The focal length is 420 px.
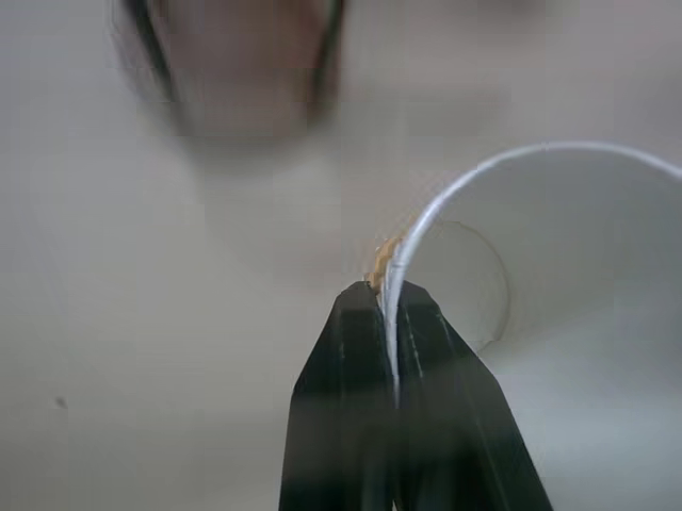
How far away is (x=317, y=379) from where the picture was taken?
0.212 feet

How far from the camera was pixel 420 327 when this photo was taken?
0.221ft

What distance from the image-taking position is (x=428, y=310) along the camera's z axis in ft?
0.23

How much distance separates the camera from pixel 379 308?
0.08 meters

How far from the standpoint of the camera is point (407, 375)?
0.07 m

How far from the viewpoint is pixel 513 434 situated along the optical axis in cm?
6.1

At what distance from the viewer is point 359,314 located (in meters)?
0.07

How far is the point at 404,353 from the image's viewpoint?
0.07 meters
